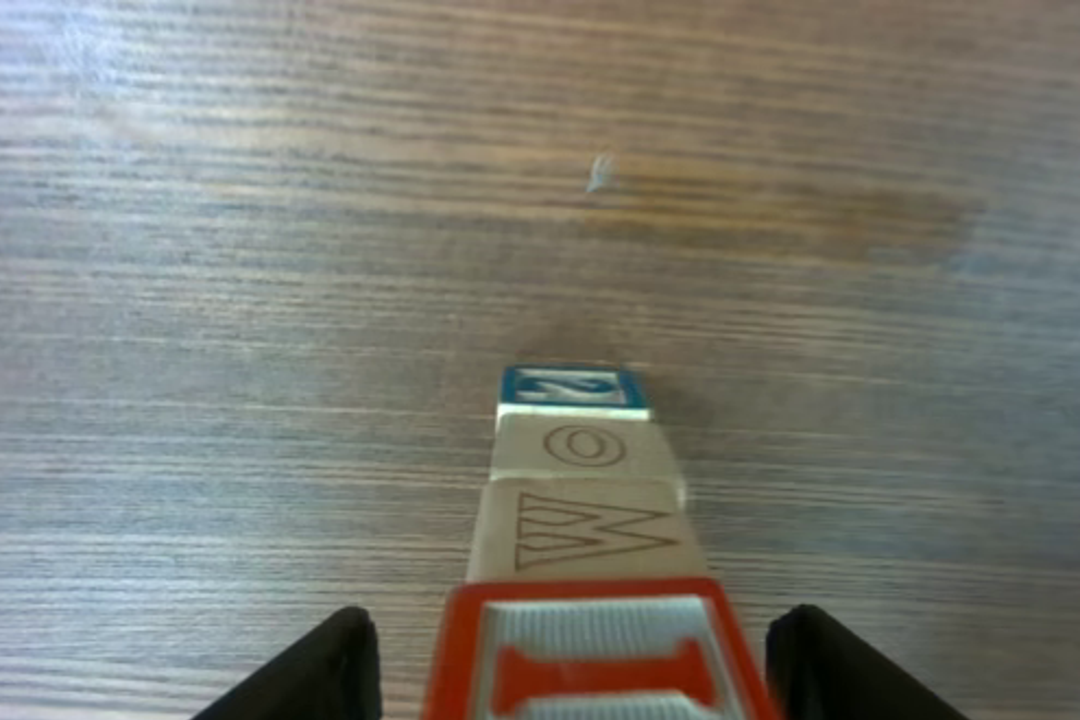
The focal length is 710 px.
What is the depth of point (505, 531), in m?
0.090
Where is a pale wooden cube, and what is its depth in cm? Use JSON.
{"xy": [564, 526], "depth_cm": 9.2}
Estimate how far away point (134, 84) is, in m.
0.141
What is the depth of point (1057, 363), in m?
0.170
